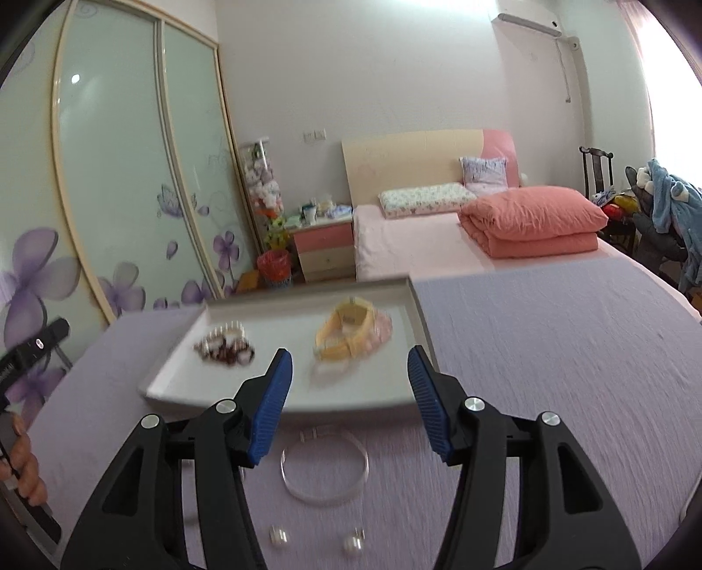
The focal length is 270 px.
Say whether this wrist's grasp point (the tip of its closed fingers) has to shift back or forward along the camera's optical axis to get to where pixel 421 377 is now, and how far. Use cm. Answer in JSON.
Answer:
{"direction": "back", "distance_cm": 3.3}

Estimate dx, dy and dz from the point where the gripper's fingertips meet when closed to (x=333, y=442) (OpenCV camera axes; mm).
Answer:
(-16, 95, 70)

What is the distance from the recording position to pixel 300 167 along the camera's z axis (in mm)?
2033

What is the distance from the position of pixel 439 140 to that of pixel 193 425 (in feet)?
7.456

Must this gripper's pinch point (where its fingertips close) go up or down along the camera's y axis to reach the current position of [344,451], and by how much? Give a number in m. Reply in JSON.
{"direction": "down", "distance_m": 0.099}

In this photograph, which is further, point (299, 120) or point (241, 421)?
point (299, 120)

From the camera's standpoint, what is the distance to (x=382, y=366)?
270mm

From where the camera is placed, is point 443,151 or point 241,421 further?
point 443,151

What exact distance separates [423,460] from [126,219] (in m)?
1.323

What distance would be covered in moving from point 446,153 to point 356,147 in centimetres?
72.3

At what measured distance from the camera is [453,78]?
1.639 metres

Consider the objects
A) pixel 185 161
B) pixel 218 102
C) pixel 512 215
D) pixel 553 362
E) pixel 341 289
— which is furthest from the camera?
pixel 218 102

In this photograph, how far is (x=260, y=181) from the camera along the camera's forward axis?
6.196 feet

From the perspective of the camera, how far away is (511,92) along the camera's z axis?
5.330 feet

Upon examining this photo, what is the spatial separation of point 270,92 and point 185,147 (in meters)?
0.925

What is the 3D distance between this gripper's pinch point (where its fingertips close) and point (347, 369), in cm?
15.3

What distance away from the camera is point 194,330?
35.8 cm

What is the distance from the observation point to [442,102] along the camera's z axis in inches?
68.95

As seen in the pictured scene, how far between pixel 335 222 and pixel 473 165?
118.0cm

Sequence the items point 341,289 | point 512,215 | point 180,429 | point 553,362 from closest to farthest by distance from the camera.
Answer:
point 180,429
point 553,362
point 341,289
point 512,215

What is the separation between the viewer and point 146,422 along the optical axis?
0.188ft

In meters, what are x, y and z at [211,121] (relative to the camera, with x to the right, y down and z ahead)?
(-1.036, -1.215, 1.549)

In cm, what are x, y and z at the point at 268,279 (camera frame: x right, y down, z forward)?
(-61.1, -4.1, 195.2)

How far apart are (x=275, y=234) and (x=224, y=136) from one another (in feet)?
3.094

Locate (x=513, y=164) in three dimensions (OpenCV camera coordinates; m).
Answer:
(1.392, -1.030, 1.846)

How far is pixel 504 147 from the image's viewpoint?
1.816 m

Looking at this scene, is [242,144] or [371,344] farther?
[242,144]
